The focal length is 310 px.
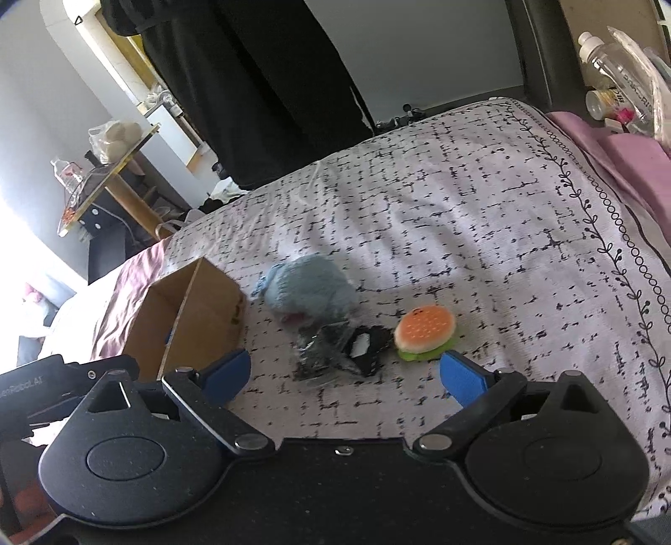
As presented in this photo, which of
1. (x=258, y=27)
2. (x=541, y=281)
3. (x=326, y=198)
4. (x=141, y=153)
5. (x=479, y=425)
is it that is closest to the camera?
(x=479, y=425)

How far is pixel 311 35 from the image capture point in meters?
0.687

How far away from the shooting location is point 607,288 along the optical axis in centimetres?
22.5

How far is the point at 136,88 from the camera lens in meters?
2.230

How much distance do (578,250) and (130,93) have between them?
354.1cm

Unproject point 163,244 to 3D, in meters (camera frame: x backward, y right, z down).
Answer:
(-0.745, -0.490, -0.088)

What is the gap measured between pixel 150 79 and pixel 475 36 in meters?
3.125

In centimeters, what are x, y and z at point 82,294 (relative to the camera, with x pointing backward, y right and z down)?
(-95.8, -108.1, 7.6)

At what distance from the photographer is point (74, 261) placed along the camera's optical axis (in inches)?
51.86

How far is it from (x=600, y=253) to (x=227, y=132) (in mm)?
935

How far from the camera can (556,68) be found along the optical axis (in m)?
0.398

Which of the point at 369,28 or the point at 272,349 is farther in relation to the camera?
the point at 369,28

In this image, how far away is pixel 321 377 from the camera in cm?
32.0

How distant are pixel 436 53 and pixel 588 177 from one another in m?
1.289

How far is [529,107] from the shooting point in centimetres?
45.1

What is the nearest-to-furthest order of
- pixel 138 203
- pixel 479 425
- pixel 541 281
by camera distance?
1. pixel 479 425
2. pixel 541 281
3. pixel 138 203

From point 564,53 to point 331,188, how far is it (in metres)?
0.549

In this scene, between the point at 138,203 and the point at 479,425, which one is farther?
the point at 138,203

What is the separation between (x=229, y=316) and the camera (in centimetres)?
39.8

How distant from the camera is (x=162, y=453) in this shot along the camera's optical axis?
0.046 metres

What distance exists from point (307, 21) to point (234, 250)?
0.690 metres

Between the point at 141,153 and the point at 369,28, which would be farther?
the point at 141,153

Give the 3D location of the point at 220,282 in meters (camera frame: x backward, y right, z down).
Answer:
(-0.403, -0.167, 0.008)
